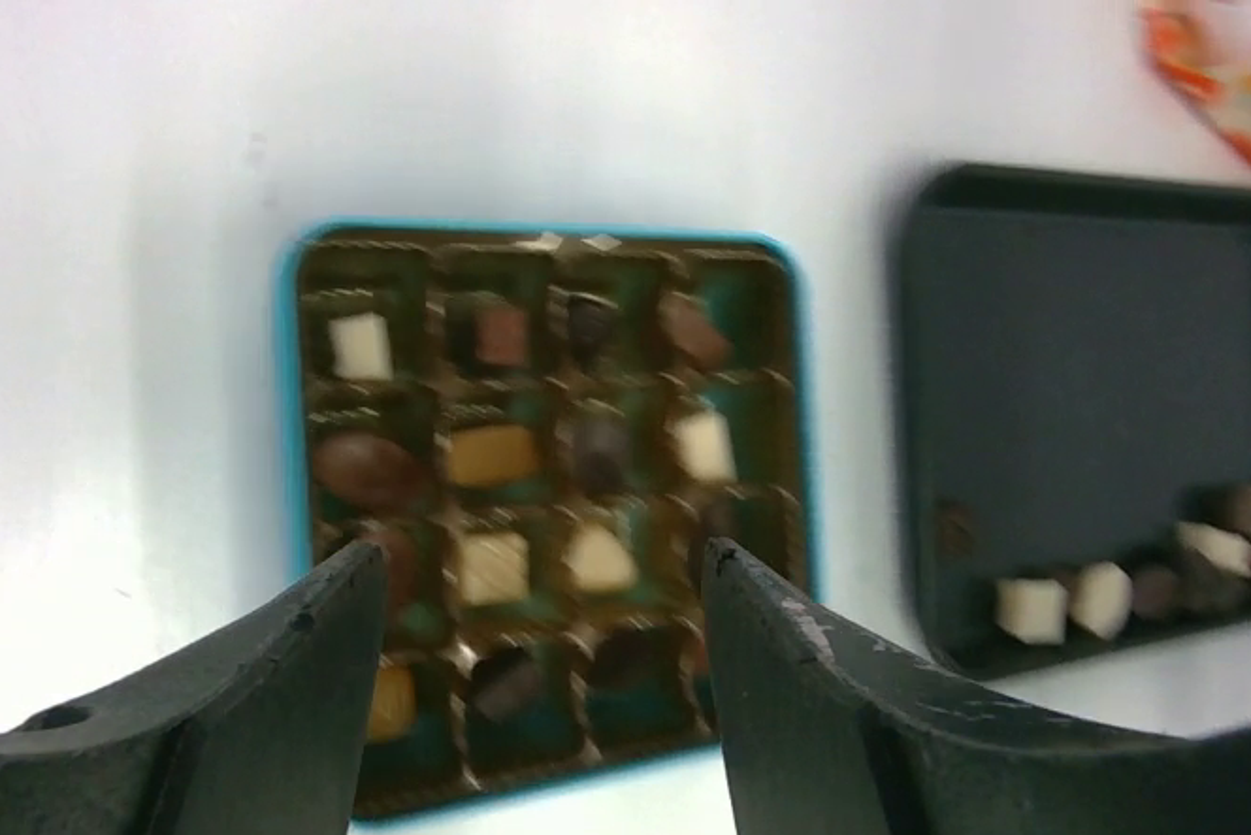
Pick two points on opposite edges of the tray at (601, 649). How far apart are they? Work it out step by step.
True span ~ 17.8 cm
Opposite edges: (533, 230), (570, 773)
Apparent span = sqrt((570 - 533)**2 + (773 - 230)**2) = 544 px
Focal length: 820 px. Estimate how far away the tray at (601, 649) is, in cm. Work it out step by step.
Depth = focal length * true span / apparent span = 820 * 17.8 / 544 = 26.8 cm
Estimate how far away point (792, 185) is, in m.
0.362
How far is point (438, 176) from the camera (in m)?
0.304
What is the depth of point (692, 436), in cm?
30.4
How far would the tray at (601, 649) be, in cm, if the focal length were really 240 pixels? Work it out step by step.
Depth = focal length * true span / apparent span = 240 * 17.8 / 544 = 7.9 cm
